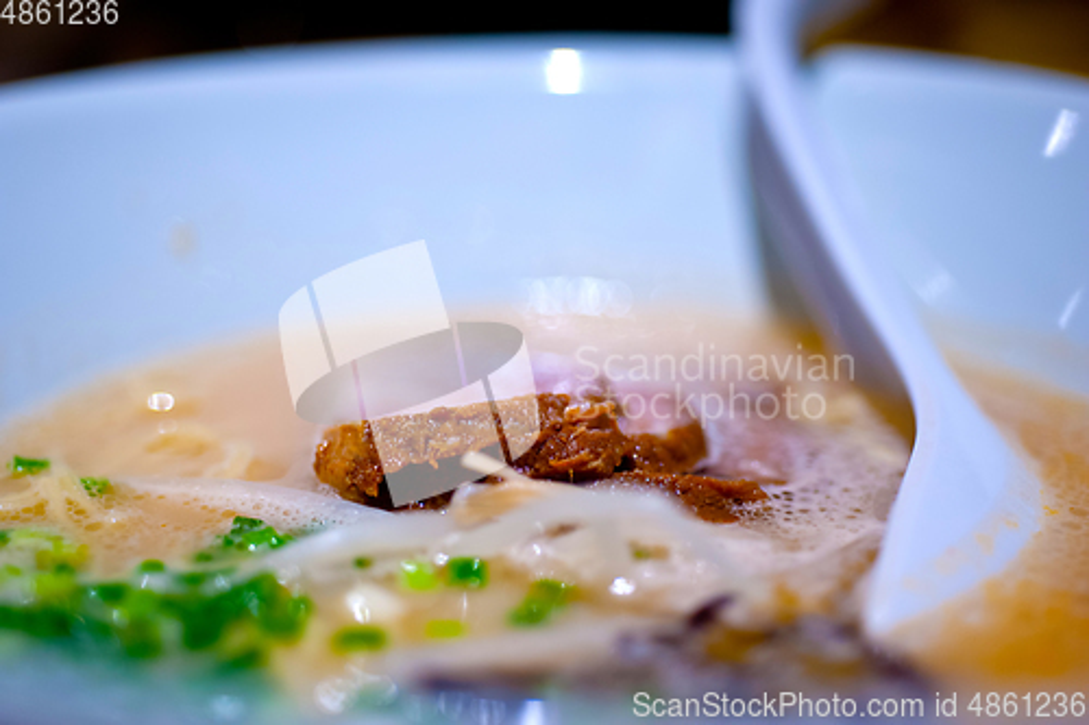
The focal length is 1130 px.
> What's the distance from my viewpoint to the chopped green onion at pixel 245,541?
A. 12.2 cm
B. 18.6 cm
A
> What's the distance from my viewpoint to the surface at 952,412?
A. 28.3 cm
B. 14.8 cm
B
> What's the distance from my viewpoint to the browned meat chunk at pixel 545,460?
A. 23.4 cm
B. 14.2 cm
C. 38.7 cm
B
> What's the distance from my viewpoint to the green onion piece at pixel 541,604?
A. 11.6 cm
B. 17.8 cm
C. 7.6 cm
A
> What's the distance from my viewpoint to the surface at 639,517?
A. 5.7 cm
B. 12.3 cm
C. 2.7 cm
B
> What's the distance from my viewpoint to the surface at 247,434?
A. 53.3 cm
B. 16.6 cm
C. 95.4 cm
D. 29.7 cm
B
